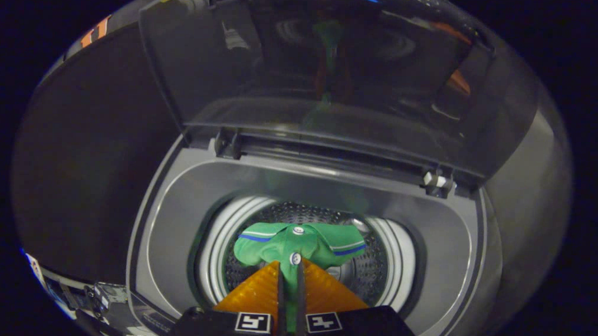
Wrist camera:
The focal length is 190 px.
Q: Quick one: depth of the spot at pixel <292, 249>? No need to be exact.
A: Roughly 13 cm from the viewpoint.
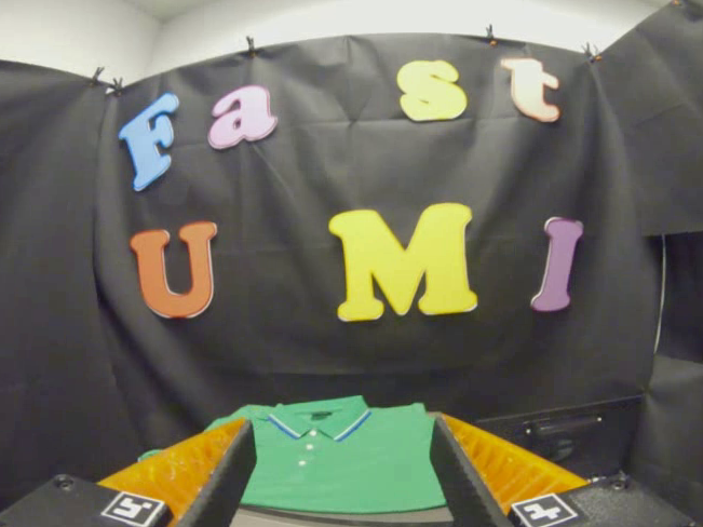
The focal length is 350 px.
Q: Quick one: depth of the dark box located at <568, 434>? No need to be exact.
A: Roughly 50 cm from the viewpoint.
